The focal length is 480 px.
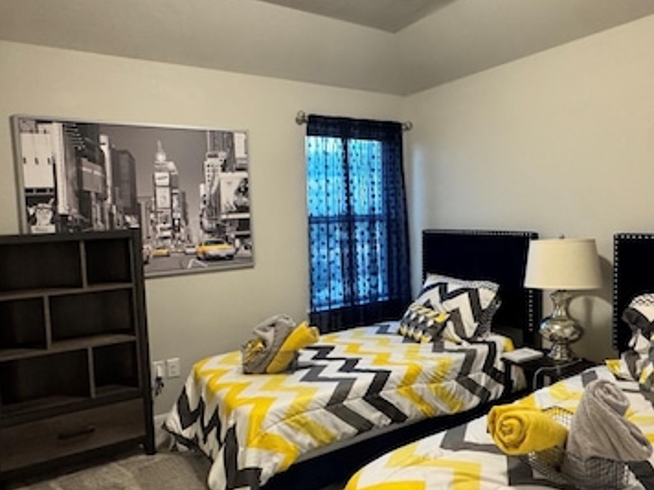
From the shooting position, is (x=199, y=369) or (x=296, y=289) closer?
(x=199, y=369)

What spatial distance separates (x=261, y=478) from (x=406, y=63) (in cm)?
297

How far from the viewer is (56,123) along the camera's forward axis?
2870 millimetres

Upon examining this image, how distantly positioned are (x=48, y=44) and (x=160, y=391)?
218 centimetres

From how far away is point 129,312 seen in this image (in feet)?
9.56

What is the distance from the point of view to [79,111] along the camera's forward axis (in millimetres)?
2943

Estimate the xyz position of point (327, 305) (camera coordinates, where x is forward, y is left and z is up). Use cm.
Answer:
(373, -2, -47)

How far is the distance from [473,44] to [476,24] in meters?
0.19

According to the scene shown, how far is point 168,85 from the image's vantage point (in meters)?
3.16

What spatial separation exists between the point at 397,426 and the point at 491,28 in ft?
7.97

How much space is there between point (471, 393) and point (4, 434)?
2.43m

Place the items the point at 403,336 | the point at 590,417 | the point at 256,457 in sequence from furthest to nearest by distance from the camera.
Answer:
1. the point at 403,336
2. the point at 256,457
3. the point at 590,417

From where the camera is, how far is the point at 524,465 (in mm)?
1447

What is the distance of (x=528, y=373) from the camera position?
2828mm

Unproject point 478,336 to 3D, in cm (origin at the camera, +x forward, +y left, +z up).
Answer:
(294, -95, -57)

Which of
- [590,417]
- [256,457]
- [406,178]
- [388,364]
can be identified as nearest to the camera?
[590,417]

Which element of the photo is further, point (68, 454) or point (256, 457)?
point (68, 454)

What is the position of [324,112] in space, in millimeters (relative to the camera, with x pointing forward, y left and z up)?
(3694, 6, 1014)

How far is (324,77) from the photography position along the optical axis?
11.8 ft

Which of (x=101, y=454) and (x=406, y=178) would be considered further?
(x=406, y=178)

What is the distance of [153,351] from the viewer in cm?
317

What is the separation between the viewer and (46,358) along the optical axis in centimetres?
289

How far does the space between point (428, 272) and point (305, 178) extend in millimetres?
1232
